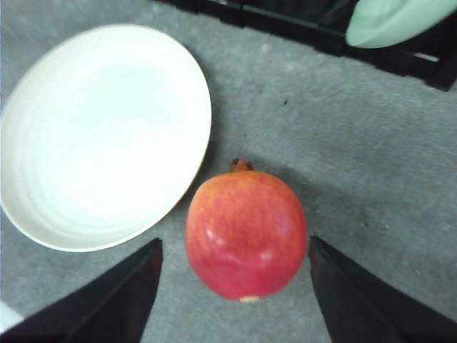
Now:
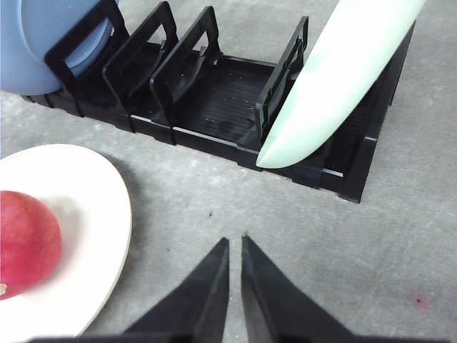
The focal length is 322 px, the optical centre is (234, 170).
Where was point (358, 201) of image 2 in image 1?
[447, 90]
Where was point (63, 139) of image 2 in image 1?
[121, 22]
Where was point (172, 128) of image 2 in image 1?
[242, 7]
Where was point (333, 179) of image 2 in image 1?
[423, 65]
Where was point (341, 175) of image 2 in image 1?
[436, 60]
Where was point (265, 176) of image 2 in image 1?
[345, 61]
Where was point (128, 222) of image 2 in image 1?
[207, 107]
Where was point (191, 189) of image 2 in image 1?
[263, 76]
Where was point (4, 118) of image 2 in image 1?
[54, 1]
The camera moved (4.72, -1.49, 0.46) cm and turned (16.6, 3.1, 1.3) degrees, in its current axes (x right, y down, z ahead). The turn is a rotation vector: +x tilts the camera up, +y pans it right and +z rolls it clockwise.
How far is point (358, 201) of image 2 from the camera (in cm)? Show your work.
Match in image 1: (447, 90)
Lens distortion: small
Without the rotation = (447, 90) rotated by (-16.6, -3.1, -1.3) degrees = (416, 182)
Disparity in x = 416 - 358 = 58 px
Pixels from centre = 416 - 234 = 182 px
Depth = (focal length * move right - pixels from centre * move ahead) / disparity = (322 * 4.72 - 182 * 0.46) / 58 = (1519.84 - 83.72) / 58 = 1436.12 / 58 = 24.8 cm
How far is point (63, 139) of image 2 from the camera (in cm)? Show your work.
Match in image 1: (121, 22)
Lens distortion: small
Without the rotation = (121, 22) rotated by (-16.6, -3.1, -1.3) degrees = (109, 125)
Disparity in x = 109 - 63 = 46 px
Pixels from centre = 109 - 234 = -125 px
Depth = (focal length * move right - pixels from centre * move ahead) / disparity = (322 * 4.72 - (-125) * 0.46) / 46 = (1519.84 - (-57.5)) / 46 = 1577.34 / 46 = 34.3 cm
